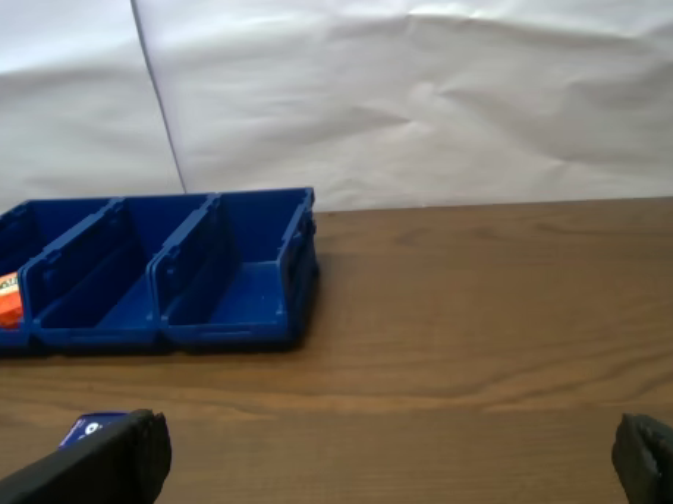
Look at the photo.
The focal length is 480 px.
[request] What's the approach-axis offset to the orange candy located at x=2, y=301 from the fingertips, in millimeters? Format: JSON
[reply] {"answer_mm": 244}
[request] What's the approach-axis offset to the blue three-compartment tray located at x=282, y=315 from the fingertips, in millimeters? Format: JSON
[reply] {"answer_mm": 218}
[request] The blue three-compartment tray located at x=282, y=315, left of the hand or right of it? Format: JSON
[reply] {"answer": "left"}
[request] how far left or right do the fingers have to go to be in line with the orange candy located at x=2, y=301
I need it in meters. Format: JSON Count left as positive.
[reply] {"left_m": 0.320}
